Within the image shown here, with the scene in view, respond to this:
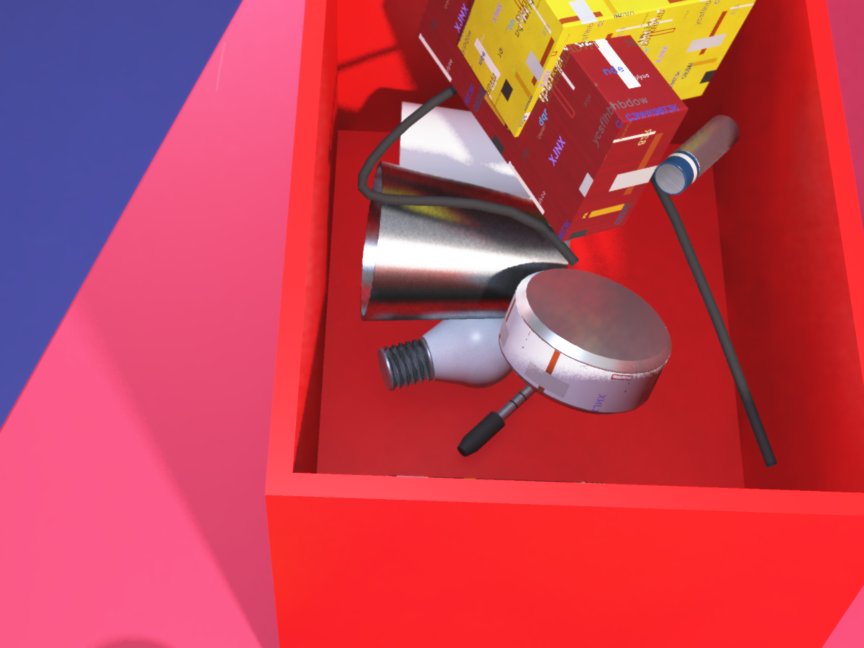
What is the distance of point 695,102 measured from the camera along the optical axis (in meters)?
0.996

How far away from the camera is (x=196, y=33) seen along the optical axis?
6.776 ft

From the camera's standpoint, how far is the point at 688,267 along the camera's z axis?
977 mm

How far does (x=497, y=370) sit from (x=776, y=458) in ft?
0.533

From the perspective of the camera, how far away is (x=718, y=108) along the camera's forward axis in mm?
1000

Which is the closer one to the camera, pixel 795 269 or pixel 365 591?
pixel 365 591

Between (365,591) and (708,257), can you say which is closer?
(365,591)

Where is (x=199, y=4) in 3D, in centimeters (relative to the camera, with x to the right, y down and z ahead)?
(-30.4, -41.7, 209.3)

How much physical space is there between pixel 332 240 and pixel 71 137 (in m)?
1.074

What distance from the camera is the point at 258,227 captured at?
983 millimetres

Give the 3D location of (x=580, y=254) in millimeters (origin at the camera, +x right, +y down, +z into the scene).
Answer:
(91, -42, 979)

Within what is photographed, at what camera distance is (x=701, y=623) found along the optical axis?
0.744 meters

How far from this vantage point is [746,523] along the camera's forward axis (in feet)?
2.147

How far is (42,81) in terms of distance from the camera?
6.594 ft

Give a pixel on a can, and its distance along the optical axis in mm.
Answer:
(584, 341), 791 mm

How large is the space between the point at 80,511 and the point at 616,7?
393 millimetres

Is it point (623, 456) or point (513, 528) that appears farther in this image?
point (623, 456)

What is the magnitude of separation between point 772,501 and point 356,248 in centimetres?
39.2
